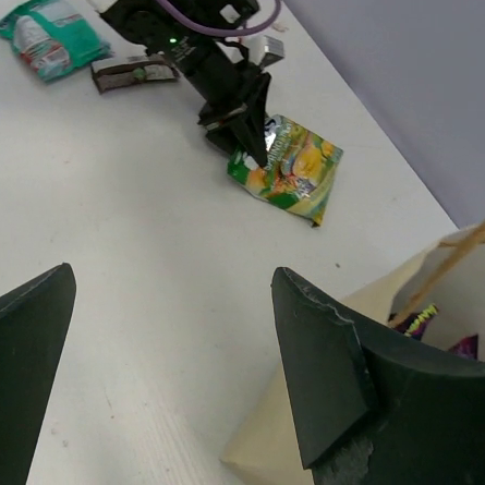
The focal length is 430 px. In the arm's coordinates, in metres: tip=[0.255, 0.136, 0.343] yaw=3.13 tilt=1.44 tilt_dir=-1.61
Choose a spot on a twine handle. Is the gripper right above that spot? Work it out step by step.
Twine handle: at (480, 237)
Spot straight below the gripper: (116, 414)
Offset right in the image ≈ 0.198 m
Offset up in the image ≈ 0.069 m
Image right, in the arm's axes = (cos(yaw), sin(yaw)) = (cos(3.13), sin(3.13)) = (-1.000, 0.012)
Image up, in the arm's axes = (-sin(yaw), cos(yaw)) = (-0.012, -1.000)
Move = offset right × image right + offset up × image up = 0.198 × (-1.000, 0.012) + 0.069 × (-0.012, -1.000) = (-0.199, -0.067) m
Goal = tip + move = (0.255, 0.136) + (-0.199, -0.067) = (0.056, 0.069) m
Distance to move = √((-0.199)² + (-0.067)²) = 0.210 m
Lined up (within 0.02 m)? 0.210 ≥ 0.02, so no
